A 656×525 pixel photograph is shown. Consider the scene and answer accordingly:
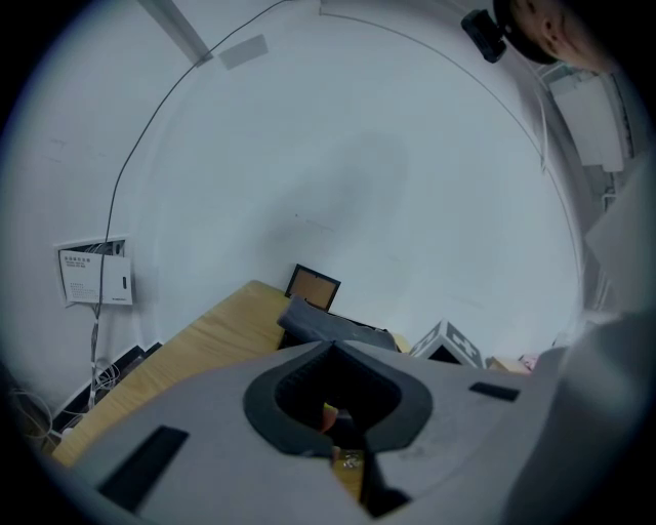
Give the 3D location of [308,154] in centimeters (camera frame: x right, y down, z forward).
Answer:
(-6.4, -32.9, 41.3)

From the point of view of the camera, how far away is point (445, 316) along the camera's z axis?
0.52m

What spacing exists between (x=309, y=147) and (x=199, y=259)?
536 millimetres

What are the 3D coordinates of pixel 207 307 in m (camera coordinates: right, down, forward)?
(-0.468, 0.173, 0.495)

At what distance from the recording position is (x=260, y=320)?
318mm

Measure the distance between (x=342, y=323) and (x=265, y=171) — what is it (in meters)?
0.48

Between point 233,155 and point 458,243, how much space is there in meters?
0.84

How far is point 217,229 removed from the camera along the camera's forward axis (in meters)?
0.45

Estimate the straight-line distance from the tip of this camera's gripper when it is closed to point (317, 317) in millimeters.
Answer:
181

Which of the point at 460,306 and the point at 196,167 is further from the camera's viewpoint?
the point at 460,306

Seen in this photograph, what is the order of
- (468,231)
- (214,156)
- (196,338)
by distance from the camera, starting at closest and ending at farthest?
(196,338), (214,156), (468,231)

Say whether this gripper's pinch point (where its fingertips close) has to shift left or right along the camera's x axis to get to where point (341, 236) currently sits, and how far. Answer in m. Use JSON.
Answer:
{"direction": "right", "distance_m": 0.031}

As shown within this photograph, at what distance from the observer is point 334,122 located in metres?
0.39

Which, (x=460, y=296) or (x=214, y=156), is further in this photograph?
(x=460, y=296)

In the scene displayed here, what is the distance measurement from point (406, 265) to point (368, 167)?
0.33m

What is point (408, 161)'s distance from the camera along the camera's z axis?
0.42 meters

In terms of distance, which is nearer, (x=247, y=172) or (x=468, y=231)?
(x=247, y=172)

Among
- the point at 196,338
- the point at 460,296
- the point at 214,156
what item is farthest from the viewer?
the point at 460,296

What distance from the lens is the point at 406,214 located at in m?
0.45

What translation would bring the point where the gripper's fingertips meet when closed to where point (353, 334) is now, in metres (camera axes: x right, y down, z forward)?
(0.037, 0.083, 0.163)

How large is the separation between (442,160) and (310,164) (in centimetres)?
46.0

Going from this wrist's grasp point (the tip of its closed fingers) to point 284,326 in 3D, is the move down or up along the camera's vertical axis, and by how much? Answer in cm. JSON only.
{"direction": "down", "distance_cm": 4.0}

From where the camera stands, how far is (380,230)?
1.506 ft

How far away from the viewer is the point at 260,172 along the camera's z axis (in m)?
0.42

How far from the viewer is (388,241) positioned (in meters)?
0.47

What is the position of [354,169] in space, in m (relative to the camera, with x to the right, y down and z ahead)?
(0.076, -0.280, 0.424)

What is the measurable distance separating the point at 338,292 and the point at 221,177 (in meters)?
0.55
